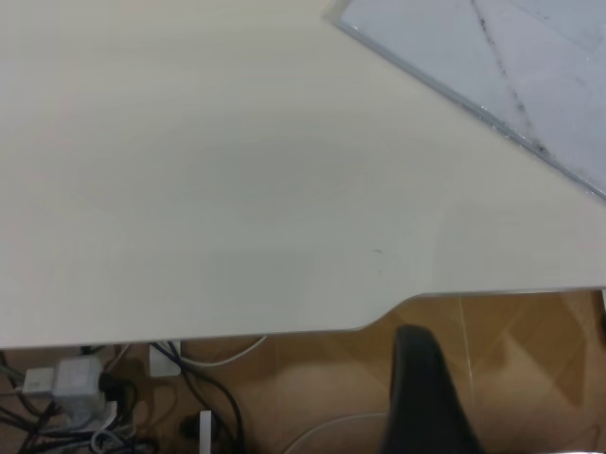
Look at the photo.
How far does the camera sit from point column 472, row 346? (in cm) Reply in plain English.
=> 114.4 cm.
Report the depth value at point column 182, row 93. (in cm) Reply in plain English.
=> It's about 48.5 cm away.
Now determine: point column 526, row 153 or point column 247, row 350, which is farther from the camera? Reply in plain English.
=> Point column 247, row 350 is the more distant one.
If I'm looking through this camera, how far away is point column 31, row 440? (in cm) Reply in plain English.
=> 101.2 cm.
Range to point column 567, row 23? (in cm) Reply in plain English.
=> That's 53.1 cm.
